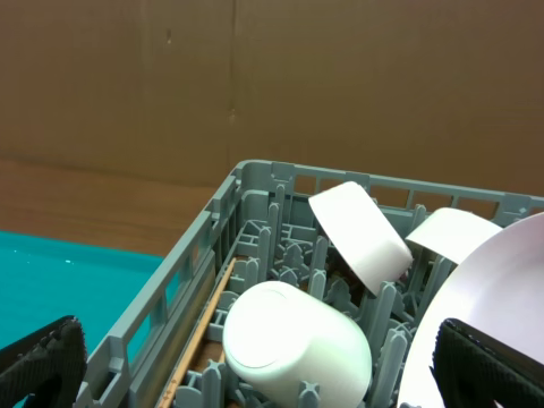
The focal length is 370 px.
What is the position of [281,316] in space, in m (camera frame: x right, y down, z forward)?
(0.005, 0.062, 0.202)

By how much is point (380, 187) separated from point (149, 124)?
39.1 centimetres

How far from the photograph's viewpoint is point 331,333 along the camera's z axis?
0.700 feet

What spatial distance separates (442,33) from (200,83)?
0.36m

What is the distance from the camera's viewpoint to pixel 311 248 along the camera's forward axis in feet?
1.47

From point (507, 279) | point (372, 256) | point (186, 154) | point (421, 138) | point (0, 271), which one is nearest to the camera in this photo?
point (507, 279)

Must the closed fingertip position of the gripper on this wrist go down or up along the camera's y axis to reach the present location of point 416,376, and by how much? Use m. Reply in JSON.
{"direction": "down", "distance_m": 0.080}

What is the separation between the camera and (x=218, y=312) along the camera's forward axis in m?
0.34

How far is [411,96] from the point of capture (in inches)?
21.45

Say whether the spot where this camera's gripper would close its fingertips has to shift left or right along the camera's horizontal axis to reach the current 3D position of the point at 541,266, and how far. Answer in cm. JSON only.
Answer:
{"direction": "right", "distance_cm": 16.7}

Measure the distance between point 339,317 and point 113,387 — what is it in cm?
13.8

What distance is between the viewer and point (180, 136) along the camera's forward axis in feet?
2.02

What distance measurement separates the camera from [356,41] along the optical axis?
52.4 centimetres

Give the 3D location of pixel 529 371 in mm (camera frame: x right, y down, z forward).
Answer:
(46, 30, 68)

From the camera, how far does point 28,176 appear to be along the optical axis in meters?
0.62

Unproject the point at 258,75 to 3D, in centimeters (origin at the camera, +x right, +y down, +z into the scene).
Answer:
(-2.0, -19.6, 56.0)

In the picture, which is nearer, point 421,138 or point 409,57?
point 409,57

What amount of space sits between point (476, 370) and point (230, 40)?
21.79 inches

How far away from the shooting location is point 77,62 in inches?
23.17

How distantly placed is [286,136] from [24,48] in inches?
18.09

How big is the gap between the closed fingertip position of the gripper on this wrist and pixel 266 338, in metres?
0.11

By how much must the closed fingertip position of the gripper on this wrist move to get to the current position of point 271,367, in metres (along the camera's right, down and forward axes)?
(0.003, 0.050, 0.094)

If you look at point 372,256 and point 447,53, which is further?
point 447,53

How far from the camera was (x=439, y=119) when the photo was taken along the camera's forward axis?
0.55 meters

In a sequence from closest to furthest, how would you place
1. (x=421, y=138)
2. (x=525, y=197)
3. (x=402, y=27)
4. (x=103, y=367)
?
(x=103, y=367) < (x=525, y=197) < (x=402, y=27) < (x=421, y=138)

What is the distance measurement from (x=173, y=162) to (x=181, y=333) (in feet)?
1.33

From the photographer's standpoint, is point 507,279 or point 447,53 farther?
point 447,53
